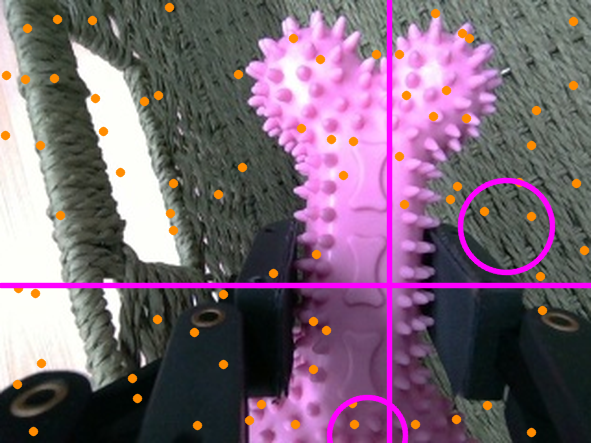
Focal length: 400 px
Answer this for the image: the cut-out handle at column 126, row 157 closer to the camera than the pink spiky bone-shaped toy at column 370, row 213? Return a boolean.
False
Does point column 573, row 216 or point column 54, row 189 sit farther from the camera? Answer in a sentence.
Checking point column 573, row 216 against point column 54, row 189, the farther from the camera turns out to be point column 573, row 216.
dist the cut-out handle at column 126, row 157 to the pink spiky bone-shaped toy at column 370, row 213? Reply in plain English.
Straight-line distance, the cut-out handle at column 126, row 157 to the pink spiky bone-shaped toy at column 370, row 213: 0.208 metres.
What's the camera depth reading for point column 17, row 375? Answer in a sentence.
Point column 17, row 375 sits 0.256 metres from the camera.
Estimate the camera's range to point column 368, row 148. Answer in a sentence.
Point column 368, row 148 appears at a camera distance of 0.077 metres.
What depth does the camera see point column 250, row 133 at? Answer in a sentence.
The depth of point column 250, row 133 is 0.212 metres.
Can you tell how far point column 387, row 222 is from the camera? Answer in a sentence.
Point column 387, row 222 has a depth from the camera of 0.075 metres.
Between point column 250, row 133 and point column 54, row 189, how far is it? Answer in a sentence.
The distance separating point column 54, row 189 and point column 250, row 133 is roughly 0.126 metres.
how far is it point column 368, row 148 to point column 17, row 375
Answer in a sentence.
The segment joining point column 368, row 148 and point column 17, row 375 has a length of 0.279 metres.
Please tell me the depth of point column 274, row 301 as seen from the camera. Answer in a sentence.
Point column 274, row 301 is at a depth of 0.067 metres.
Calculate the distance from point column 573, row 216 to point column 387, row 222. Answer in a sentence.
Point column 387, row 222 lies at a distance from point column 573, row 216 of about 0.129 metres.
